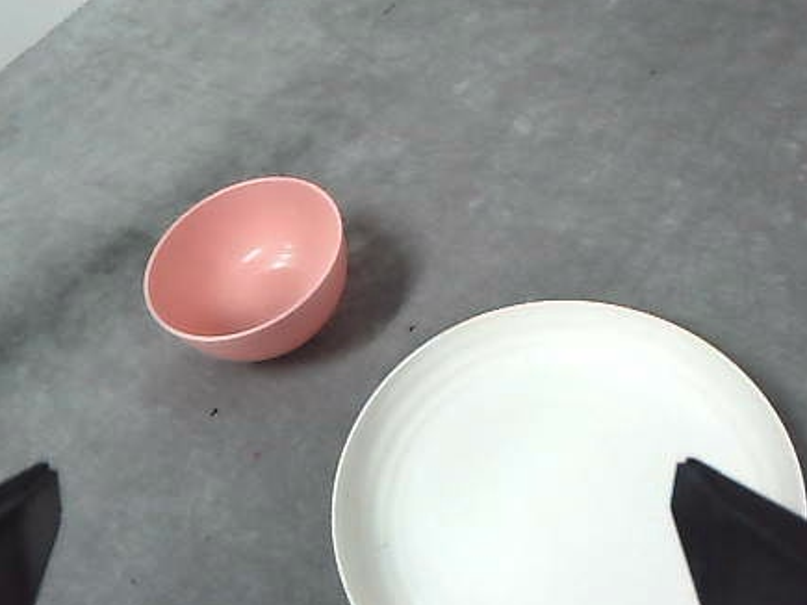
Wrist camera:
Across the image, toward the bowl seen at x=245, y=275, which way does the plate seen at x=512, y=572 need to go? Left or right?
Left
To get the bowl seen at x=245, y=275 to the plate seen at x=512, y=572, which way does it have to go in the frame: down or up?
Down
